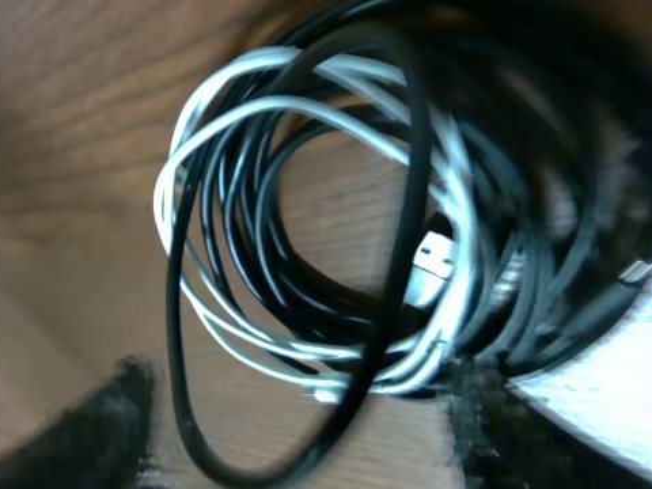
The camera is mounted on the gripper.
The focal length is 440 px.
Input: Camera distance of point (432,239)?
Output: From the viewpoint of this photo, point (432,239) is 13.5 cm away.
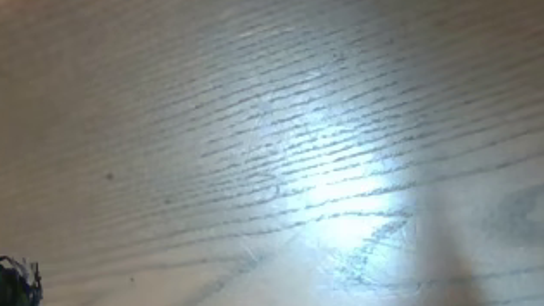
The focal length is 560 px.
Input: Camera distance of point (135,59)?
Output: From the viewpoint of this photo, point (135,59) is 27.8 cm away.
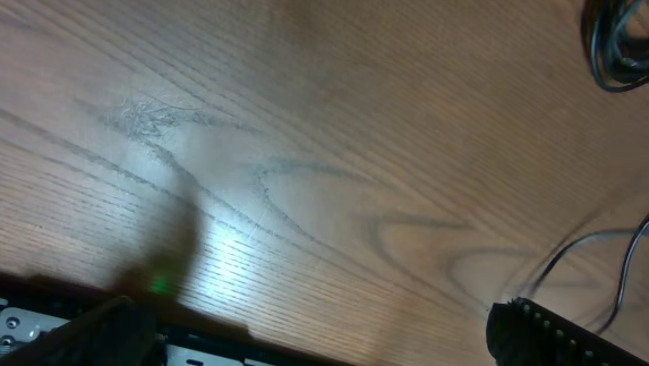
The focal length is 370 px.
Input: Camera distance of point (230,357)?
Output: From the viewpoint of this photo, point (230,357) is 33.8 cm away.
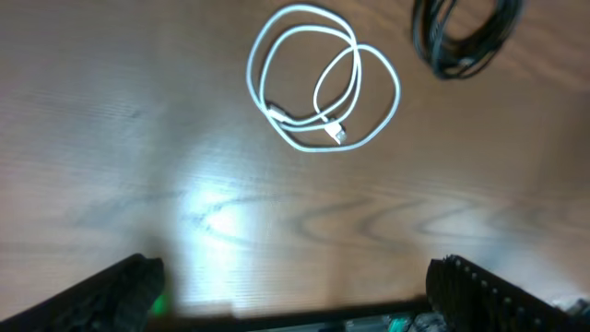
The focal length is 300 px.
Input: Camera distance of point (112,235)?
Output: From the viewpoint of this photo, point (112,235) is 29.3 cm away.
